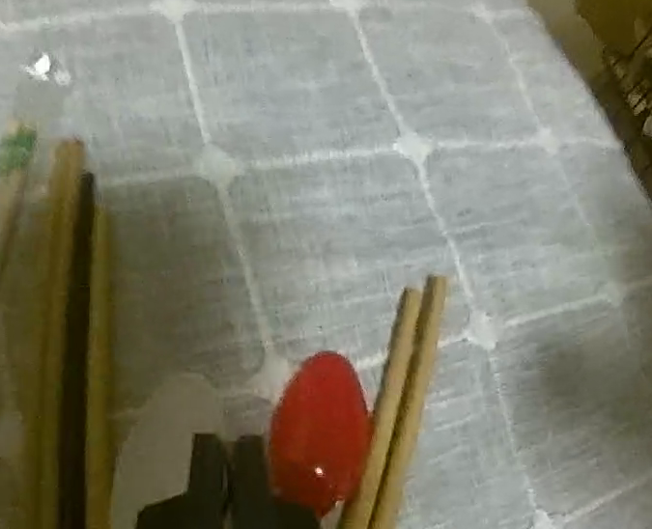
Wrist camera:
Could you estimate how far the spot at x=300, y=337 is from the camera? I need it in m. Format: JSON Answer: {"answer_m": 0.168}
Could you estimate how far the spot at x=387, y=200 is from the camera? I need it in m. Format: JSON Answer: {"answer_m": 0.197}
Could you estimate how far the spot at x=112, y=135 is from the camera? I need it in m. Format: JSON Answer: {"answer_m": 0.172}
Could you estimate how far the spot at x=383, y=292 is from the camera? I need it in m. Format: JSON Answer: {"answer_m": 0.183}
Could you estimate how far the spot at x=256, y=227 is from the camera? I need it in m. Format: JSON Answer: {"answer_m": 0.177}
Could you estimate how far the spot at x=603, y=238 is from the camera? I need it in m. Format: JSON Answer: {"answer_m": 0.228}
